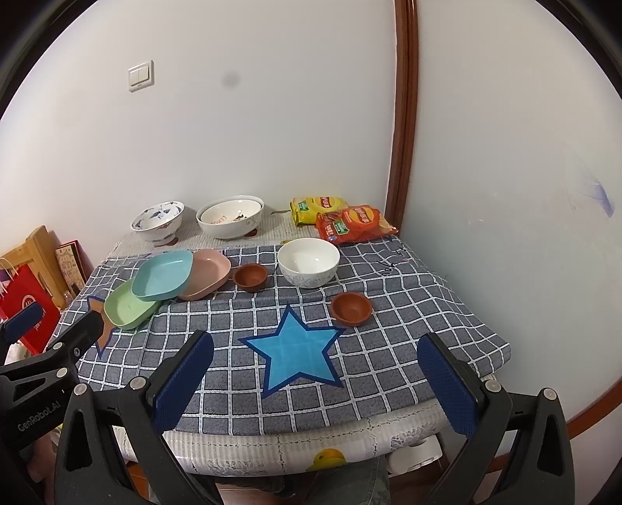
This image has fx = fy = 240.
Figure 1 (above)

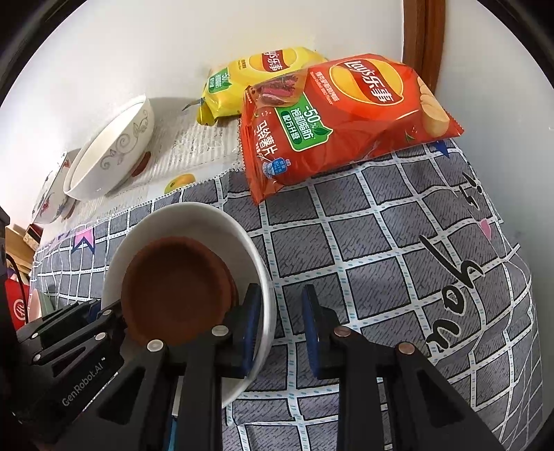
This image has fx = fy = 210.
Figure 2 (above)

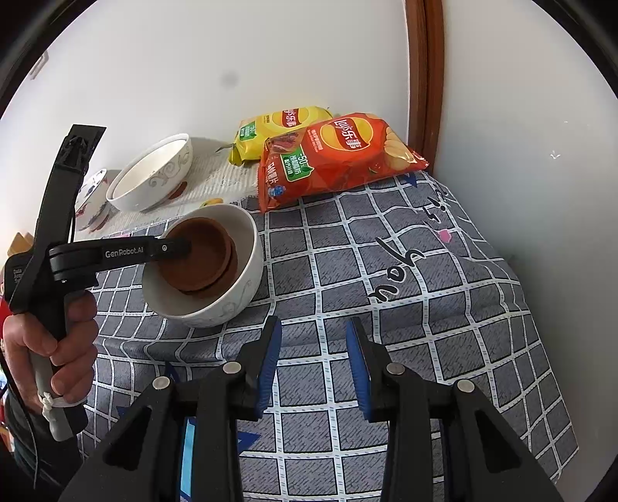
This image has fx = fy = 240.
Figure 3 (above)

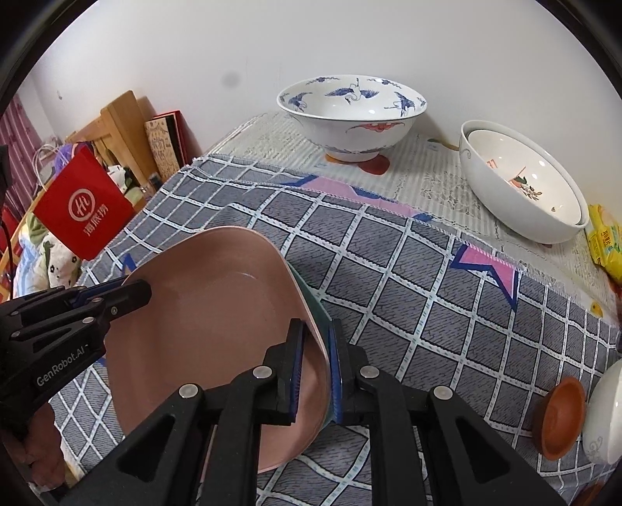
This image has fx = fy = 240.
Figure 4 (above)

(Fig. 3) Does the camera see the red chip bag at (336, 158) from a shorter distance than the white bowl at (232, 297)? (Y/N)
N
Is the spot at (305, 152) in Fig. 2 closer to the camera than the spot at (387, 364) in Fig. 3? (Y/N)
N
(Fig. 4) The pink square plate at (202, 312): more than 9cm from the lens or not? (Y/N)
Y
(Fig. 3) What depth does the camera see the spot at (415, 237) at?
21.2cm
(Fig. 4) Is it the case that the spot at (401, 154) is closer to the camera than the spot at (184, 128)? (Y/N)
Y
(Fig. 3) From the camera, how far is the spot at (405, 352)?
16.7cm
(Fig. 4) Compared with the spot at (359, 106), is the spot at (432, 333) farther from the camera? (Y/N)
N
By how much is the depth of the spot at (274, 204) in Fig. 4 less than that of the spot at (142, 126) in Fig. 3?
13.2cm
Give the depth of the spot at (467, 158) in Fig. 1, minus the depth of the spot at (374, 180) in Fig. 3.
18.7cm
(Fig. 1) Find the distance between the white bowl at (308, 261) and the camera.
51.2cm
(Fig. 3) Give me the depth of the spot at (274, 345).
9.3cm
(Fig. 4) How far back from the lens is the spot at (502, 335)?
15.0cm
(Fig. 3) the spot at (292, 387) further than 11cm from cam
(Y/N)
Y
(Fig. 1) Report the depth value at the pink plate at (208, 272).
49.6cm
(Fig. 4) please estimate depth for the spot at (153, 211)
25.8cm
